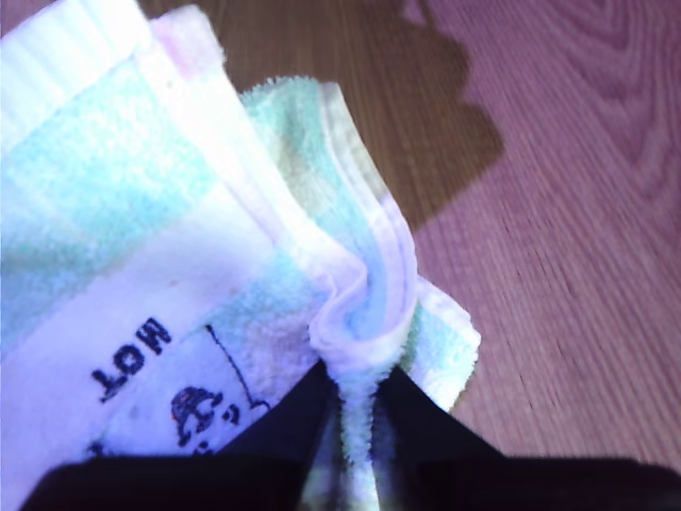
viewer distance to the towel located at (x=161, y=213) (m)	0.10
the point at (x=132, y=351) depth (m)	0.10
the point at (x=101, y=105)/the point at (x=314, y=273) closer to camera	point at (x=101, y=105)
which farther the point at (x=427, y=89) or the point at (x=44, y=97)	point at (x=427, y=89)
